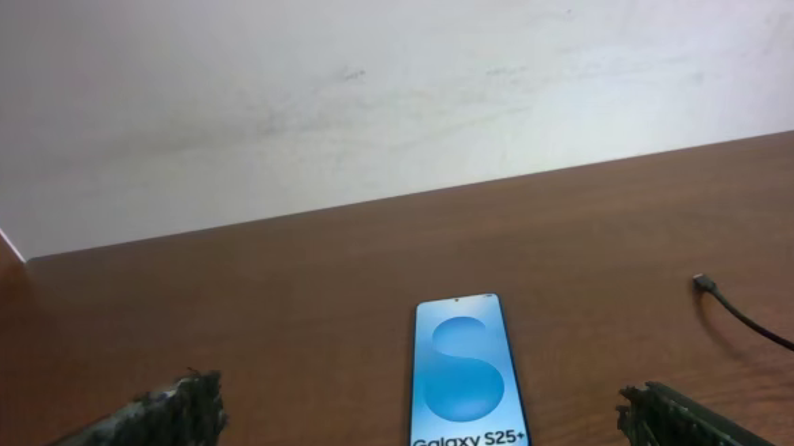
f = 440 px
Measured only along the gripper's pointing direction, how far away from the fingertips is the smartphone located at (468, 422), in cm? That'd be 13.3 cm.
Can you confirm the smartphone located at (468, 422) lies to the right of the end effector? Yes
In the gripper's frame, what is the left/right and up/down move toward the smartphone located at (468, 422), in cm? The gripper should go 2.4 cm right and 15.3 cm down.
